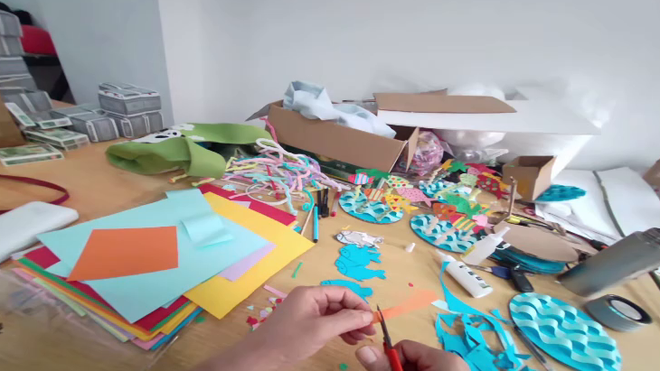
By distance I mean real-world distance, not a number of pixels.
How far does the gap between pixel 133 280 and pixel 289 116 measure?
19.88 inches

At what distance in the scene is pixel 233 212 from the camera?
18.89 inches

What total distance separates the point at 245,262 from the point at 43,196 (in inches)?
14.34

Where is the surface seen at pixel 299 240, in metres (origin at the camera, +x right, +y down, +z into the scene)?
(-0.052, 0.122, 0.458)

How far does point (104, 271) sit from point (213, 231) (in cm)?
14.6

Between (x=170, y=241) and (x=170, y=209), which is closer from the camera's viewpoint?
(x=170, y=241)

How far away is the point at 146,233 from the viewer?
0.400m

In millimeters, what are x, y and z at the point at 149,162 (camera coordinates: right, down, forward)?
(-357, -59, 555)

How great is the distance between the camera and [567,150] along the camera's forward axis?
88.8cm

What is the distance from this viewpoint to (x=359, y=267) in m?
0.438

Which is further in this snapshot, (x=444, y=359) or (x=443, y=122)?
(x=443, y=122)

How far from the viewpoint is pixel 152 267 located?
0.346 metres

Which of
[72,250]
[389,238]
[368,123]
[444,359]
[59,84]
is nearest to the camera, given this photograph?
[444,359]

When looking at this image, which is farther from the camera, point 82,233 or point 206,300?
point 82,233

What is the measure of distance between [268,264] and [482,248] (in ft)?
1.214

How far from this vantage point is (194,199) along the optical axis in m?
0.499

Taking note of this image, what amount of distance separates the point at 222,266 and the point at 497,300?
42.8 centimetres

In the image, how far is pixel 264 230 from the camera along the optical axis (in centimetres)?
45.0

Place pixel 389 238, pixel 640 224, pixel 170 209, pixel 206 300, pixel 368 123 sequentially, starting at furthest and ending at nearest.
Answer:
1. pixel 640 224
2. pixel 368 123
3. pixel 389 238
4. pixel 170 209
5. pixel 206 300

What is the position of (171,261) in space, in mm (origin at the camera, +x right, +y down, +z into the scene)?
(-214, 136, 360)

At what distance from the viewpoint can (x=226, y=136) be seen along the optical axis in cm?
63.6

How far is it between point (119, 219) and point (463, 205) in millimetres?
629

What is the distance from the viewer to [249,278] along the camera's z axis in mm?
360
